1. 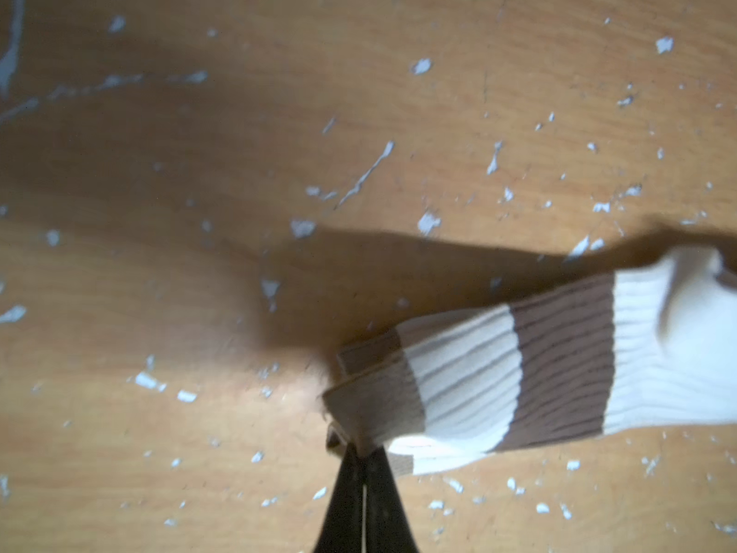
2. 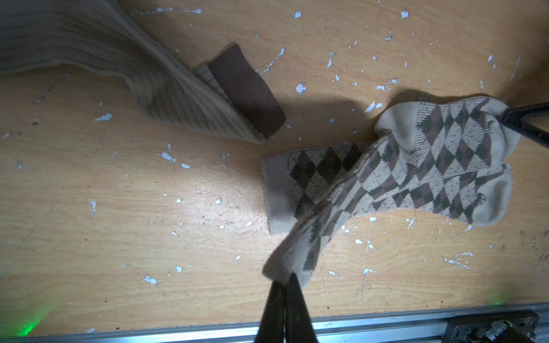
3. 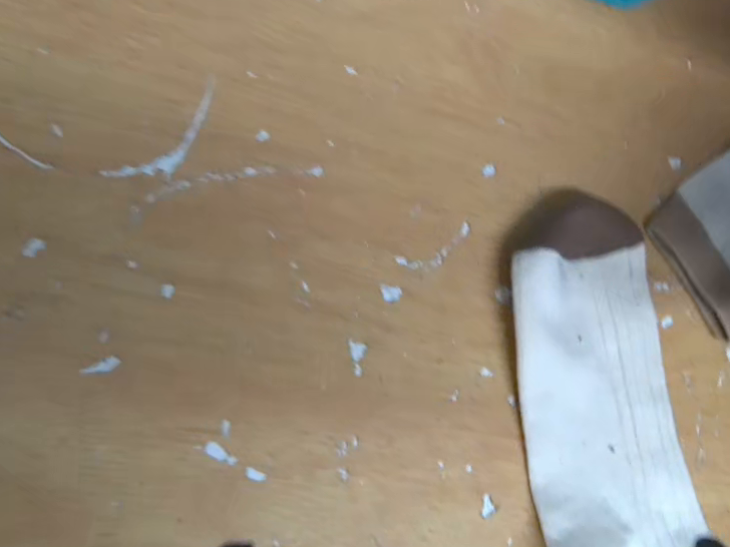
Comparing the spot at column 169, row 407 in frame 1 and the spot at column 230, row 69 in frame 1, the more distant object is the spot at column 169, row 407 in frame 1.
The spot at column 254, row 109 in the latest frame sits 28cm from the camera.
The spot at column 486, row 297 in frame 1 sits 14cm from the camera.
